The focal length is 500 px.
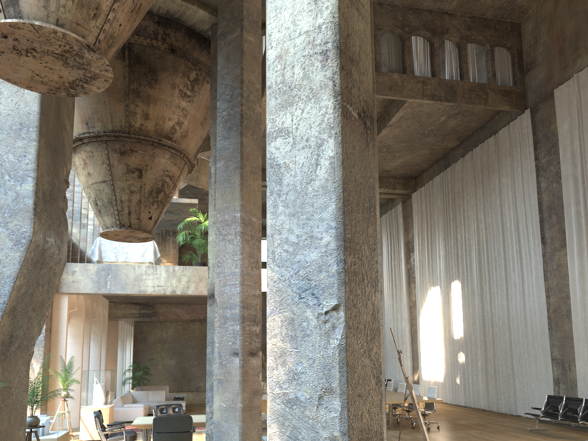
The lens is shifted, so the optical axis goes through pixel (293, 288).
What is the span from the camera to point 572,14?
12.9 metres

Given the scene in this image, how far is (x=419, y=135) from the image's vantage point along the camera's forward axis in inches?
688

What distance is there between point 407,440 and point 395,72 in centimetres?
996

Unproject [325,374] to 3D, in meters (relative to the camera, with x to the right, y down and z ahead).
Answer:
(0.10, 0.28, 1.68)

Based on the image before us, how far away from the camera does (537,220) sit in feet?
45.5

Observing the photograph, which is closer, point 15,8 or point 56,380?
point 15,8

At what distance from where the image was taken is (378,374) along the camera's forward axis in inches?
73.5

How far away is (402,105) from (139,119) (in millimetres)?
9395

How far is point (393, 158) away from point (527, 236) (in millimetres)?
6944

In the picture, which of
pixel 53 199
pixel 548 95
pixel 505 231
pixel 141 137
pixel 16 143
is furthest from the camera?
pixel 505 231

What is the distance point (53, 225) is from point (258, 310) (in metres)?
2.50

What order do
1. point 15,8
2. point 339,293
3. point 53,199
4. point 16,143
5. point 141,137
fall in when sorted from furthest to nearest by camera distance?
point 141,137 → point 53,199 → point 16,143 → point 15,8 → point 339,293

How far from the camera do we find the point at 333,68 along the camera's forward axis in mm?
1805

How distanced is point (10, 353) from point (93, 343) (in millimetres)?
11965

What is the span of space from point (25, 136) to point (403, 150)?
15.8 meters

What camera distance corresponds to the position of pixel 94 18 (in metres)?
3.09

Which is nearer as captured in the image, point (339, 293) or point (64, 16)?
point (339, 293)

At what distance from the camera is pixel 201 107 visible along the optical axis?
765cm

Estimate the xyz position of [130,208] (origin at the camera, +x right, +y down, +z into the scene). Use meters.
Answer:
(-2.40, -1.18, 7.41)

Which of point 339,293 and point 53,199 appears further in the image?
point 53,199

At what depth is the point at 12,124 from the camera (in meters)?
4.80

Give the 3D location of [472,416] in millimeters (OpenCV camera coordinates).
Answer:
(5328, 3803, 15078)

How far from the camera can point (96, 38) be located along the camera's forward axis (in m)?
3.15
